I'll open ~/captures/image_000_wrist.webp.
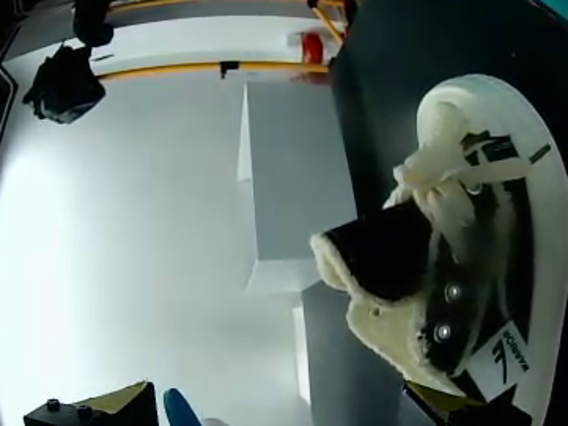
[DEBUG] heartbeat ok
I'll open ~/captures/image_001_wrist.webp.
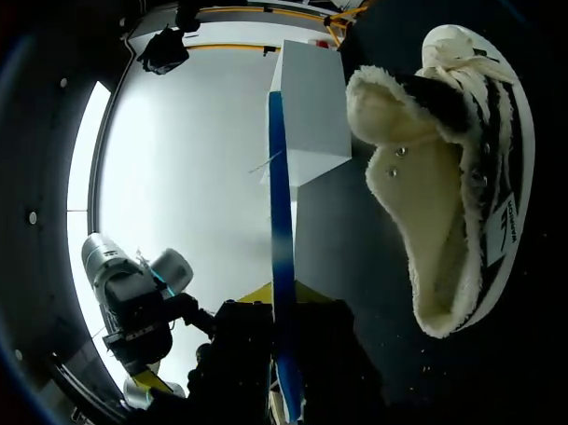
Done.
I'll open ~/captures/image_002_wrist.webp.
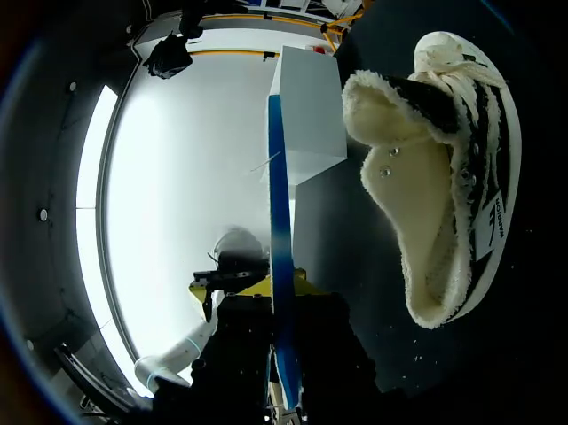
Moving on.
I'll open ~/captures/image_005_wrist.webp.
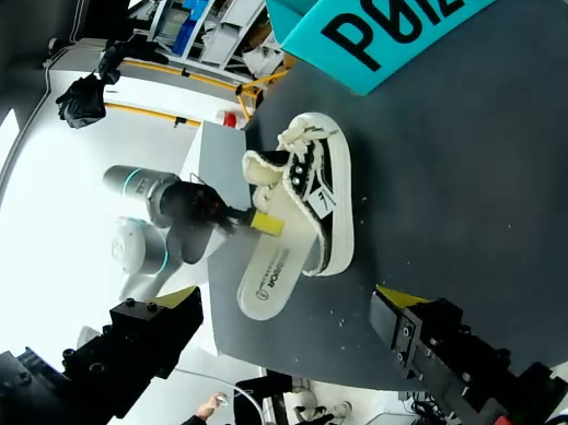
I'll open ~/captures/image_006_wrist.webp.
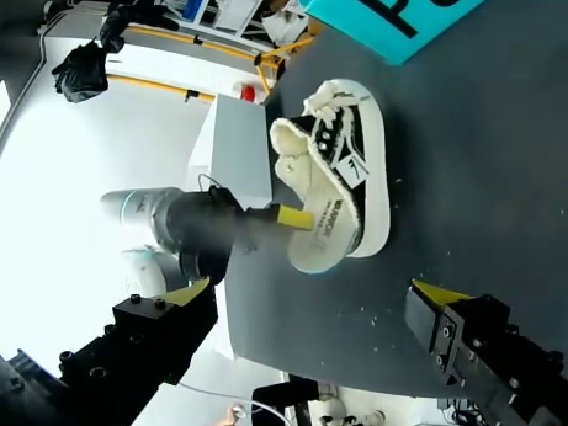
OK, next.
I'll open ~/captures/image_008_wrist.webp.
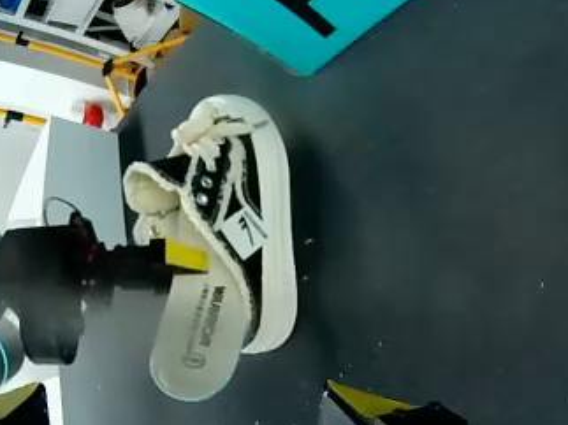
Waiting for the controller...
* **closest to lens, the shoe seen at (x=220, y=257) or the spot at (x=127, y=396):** The shoe seen at (x=220, y=257)
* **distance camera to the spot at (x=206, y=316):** 10.6 in
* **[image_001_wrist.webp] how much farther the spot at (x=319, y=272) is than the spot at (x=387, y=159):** 14.1 in
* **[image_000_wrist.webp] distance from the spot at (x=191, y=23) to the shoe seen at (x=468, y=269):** 89.0 in
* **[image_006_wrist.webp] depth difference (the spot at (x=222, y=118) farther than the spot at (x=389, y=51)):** 13.0 in
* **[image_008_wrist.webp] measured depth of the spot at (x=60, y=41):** 74.0 in
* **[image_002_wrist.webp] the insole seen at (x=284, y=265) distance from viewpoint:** 3.2 in
